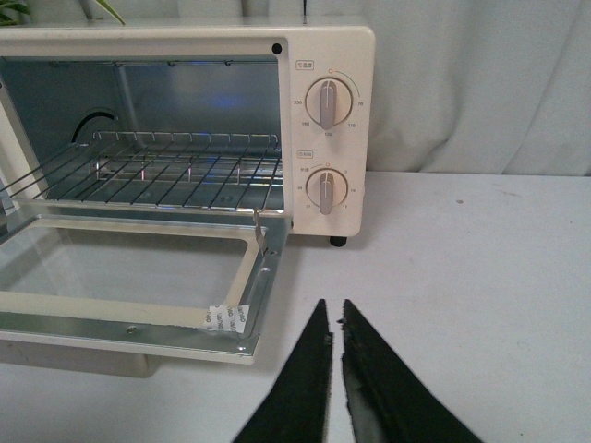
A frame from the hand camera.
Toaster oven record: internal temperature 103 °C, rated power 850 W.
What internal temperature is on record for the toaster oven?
103 °C

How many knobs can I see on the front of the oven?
Two knobs

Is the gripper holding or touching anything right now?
No, the dark gripper fingers look empty and aren't touching anything.

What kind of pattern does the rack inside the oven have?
It is a wire rack with thin parallel metal bars.

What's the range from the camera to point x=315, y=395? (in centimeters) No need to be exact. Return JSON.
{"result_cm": 6}

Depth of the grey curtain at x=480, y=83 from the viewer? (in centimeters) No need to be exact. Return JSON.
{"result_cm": 45}

